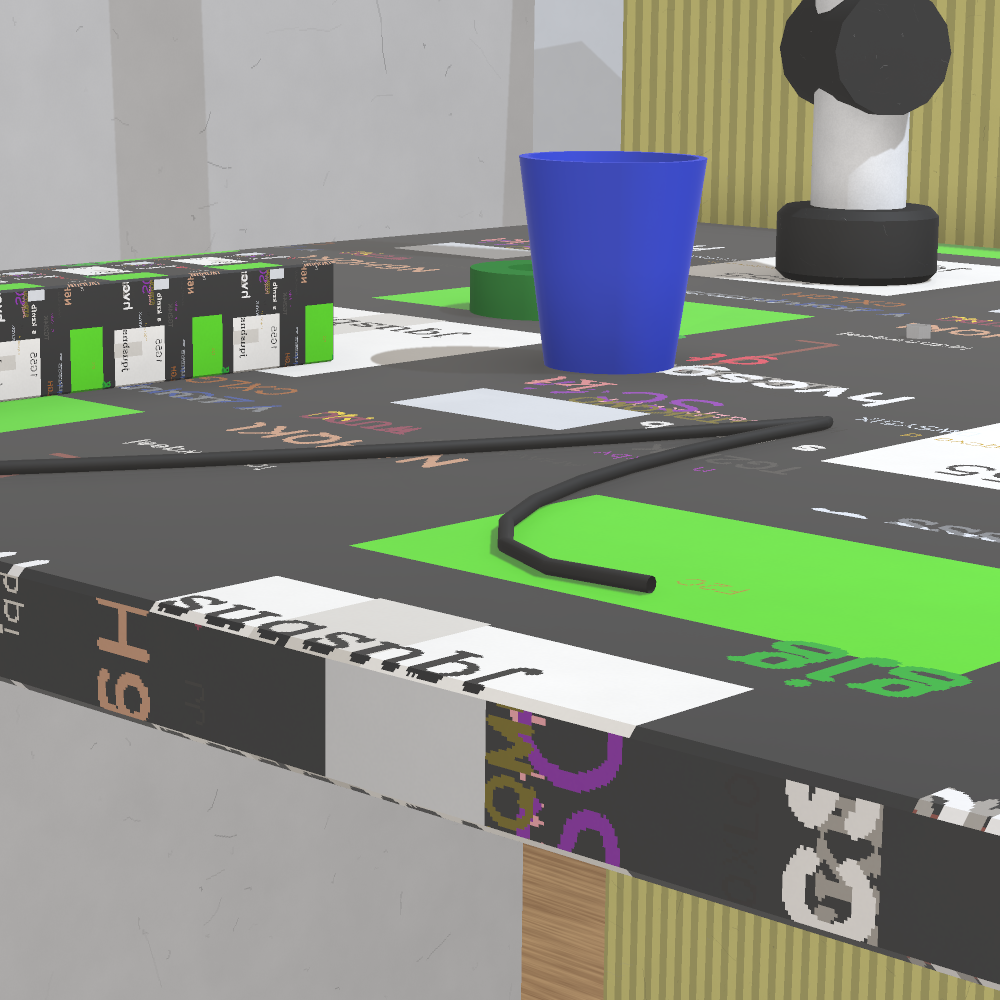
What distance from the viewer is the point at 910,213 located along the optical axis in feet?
3.997

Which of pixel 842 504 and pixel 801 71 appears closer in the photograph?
pixel 842 504

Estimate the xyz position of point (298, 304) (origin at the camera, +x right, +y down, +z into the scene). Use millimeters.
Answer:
(-73, -71, 936)

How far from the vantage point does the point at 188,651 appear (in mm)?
570

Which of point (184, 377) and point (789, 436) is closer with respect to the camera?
point (789, 436)

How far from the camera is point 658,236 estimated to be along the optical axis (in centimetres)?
91.6

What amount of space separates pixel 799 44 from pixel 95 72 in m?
0.391

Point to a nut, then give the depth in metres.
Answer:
(918, 331), 1.030 metres

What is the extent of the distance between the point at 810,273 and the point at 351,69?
405 mm

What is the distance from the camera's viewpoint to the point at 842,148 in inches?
48.11

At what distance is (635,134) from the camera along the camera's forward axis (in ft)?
5.175

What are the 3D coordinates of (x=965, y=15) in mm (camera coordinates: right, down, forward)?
(255, -266, 1408)

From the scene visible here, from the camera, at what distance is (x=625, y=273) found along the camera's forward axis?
91.6cm

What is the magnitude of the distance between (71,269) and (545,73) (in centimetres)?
328.2

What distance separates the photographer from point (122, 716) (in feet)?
1.938

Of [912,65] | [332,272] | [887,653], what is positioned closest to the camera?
[887,653]

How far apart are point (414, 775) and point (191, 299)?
1.333 feet

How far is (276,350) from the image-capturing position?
93.2 cm
